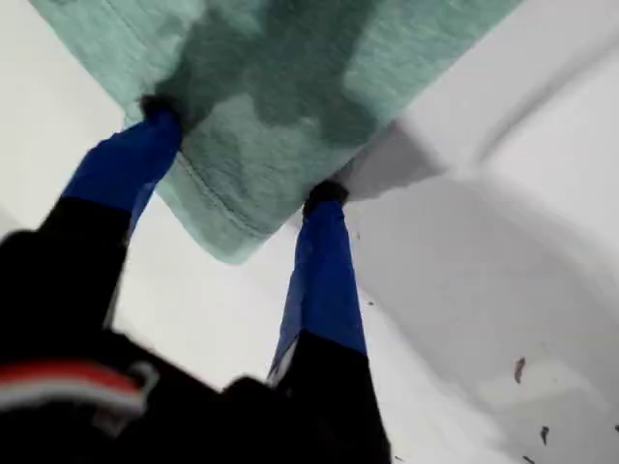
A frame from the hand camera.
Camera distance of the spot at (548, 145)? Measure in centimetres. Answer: 10.8 centimeters or so.
